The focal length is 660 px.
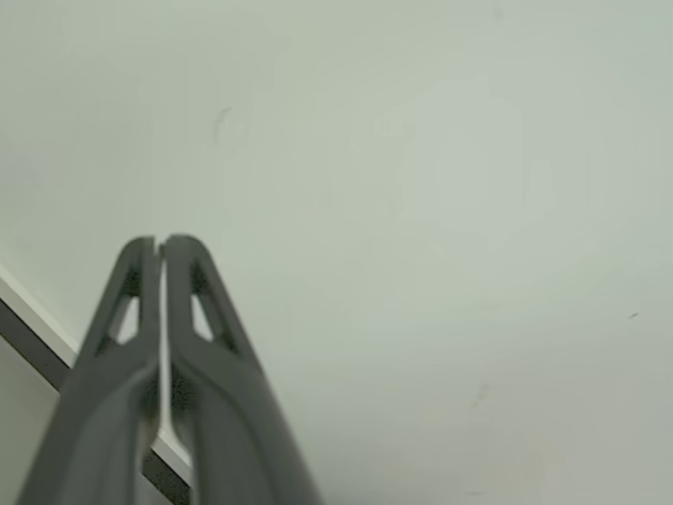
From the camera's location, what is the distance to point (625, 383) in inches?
31.54

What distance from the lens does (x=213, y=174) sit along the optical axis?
24.21 inches

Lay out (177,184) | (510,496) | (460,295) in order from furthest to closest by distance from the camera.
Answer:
(510,496), (460,295), (177,184)

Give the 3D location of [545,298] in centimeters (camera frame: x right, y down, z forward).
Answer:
(19.8, 4.3, 72.8)

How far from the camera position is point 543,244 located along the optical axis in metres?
0.693

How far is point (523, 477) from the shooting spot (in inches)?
34.65

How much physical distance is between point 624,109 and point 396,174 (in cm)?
18.9

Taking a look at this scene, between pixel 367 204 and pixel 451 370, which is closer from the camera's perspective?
pixel 367 204

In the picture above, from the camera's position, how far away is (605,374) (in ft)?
2.602

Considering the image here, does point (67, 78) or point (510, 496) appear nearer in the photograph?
point (67, 78)

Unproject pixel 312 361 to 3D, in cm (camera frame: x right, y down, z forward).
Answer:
(-2.9, 12.0, 75.7)

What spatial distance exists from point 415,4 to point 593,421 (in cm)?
52.1

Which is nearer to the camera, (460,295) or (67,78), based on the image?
(67,78)

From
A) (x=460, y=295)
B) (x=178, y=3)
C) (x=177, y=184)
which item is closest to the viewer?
(x=178, y=3)

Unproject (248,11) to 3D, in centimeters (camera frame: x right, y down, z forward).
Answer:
(-7.0, -20.0, 53.3)

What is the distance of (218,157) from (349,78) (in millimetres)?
136

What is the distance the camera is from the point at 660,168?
65.7cm

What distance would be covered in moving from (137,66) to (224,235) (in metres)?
0.191

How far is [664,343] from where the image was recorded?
77.3 centimetres

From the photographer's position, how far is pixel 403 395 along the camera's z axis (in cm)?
79.5

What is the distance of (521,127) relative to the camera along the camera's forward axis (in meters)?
0.621

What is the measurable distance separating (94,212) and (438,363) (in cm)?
40.3

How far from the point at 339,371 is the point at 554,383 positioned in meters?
0.226
